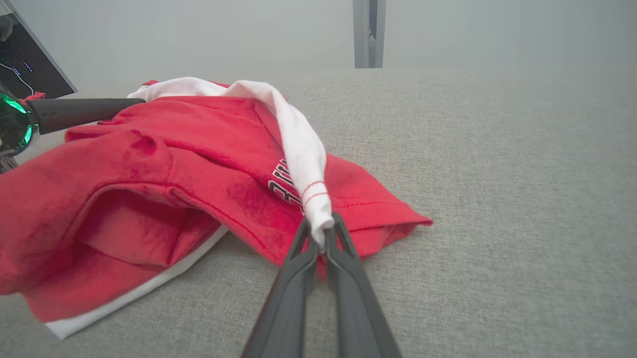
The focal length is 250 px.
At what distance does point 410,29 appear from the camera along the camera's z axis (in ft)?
1.738

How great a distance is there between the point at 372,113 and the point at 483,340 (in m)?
0.188

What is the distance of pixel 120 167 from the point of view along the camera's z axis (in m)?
0.102

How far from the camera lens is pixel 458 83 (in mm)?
262

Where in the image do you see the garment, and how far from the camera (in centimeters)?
(164, 163), 10.5 centimeters

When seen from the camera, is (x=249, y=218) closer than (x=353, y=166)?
Yes

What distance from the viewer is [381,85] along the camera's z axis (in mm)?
273

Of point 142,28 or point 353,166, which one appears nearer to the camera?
point 353,166

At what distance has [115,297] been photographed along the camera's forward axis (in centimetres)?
12.3

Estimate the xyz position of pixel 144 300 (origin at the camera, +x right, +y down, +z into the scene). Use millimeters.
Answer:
(-93, 56, 130)

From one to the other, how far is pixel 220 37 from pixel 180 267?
2.233 feet

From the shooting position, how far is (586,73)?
257 millimetres

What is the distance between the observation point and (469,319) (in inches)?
4.14

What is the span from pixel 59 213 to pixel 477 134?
0.253m

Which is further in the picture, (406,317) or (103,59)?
(103,59)

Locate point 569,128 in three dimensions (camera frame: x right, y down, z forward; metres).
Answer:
(0.201, -0.055, 0.187)

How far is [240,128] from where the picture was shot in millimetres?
152

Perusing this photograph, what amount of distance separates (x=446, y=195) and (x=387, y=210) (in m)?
0.051
